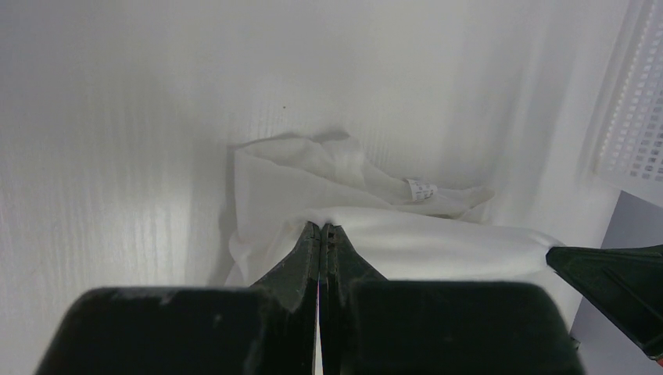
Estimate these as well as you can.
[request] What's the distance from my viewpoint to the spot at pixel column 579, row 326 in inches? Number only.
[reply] 28.2
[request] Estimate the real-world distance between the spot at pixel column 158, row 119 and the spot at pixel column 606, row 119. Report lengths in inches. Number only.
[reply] 22.1
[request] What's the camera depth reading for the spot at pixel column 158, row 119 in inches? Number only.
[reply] 6.9
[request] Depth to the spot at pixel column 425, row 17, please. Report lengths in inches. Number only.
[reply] 9.8
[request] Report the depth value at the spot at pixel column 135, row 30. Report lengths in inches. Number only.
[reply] 6.2
